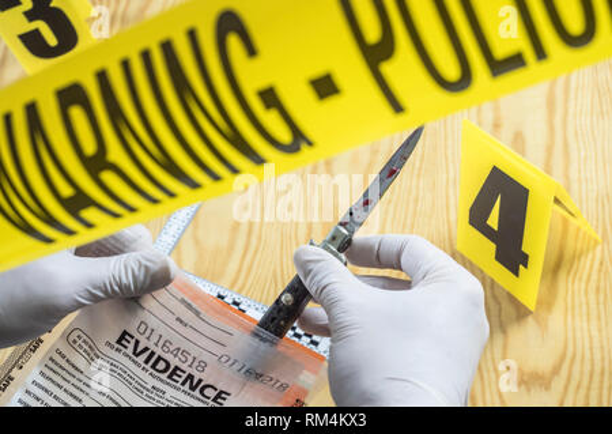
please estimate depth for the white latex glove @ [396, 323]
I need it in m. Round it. 0.55 meters
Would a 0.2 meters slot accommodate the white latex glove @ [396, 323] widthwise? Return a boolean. true
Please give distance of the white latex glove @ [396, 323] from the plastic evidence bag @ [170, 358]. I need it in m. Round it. 0.14 meters
